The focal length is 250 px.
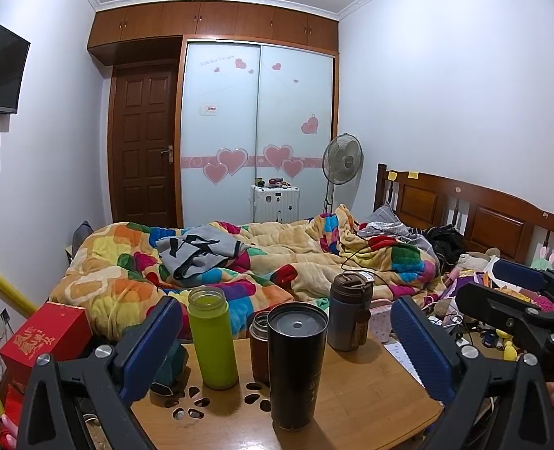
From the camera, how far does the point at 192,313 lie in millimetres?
325

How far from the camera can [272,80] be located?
2143 millimetres

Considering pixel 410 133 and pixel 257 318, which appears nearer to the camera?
pixel 257 318

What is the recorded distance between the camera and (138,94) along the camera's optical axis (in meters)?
2.291

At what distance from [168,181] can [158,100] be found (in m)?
0.966

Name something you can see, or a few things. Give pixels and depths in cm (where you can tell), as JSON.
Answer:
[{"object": "colourful blanket", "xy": [246, 265], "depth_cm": 97.2}, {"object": "green bottle", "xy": [210, 337], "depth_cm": 33.2}, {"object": "tall black cup", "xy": [296, 366], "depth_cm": 23.5}, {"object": "red box", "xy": [46, 337]}, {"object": "small wooden table", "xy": [369, 404], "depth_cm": 32.2}, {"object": "small brown bottle", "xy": [259, 345], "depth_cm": 36.1}]

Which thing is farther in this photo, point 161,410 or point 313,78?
point 313,78

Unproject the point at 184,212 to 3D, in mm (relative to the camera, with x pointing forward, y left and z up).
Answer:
(2295, 880, 118)

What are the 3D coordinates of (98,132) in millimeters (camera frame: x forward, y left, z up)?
(2217, 2057, 1058)

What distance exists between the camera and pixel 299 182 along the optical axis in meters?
2.509

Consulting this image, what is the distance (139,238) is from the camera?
1.085 metres

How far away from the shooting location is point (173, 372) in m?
0.339

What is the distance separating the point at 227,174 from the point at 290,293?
5.631 feet

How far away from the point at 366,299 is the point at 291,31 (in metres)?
2.615

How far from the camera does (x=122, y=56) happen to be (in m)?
1.875

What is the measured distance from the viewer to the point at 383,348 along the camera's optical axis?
0.462m

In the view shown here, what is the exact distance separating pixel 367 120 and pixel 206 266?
1.823m
